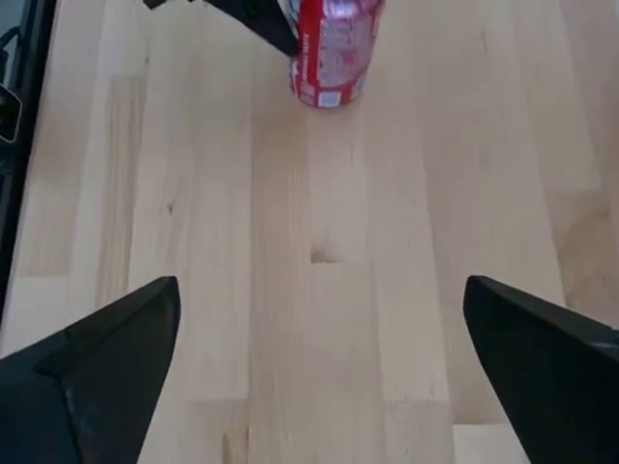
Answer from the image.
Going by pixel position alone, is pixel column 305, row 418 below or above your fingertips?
below

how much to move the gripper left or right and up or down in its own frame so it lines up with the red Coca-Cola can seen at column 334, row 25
right: 2.0 cm and up: 8.6 cm

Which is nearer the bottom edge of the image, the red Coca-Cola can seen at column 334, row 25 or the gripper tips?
the gripper tips

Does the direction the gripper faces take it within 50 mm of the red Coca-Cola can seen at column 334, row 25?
no

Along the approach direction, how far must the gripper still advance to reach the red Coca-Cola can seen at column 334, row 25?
19.9 cm

